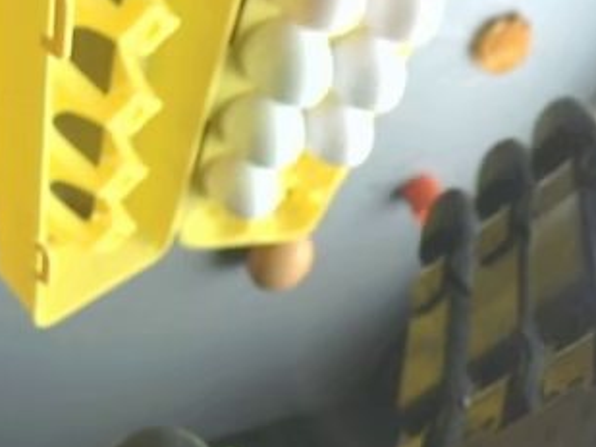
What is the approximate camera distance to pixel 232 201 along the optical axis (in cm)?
28.3

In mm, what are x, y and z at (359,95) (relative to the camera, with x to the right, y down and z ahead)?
(26, -51, 265)

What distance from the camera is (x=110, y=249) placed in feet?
0.924

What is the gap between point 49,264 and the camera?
241 millimetres

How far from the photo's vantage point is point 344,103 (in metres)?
0.279

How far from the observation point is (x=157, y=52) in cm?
23.2

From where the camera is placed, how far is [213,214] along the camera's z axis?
0.995 ft

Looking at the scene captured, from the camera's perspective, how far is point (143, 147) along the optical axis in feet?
0.842

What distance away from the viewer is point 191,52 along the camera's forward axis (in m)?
0.227

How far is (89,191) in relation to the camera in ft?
0.809

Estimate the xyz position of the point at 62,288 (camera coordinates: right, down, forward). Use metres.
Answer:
(-0.084, 0.025, 0.257)

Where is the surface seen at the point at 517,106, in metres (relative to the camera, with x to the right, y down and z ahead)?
(0.180, -0.099, 0.513)
